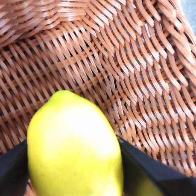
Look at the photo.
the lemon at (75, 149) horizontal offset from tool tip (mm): 1 right
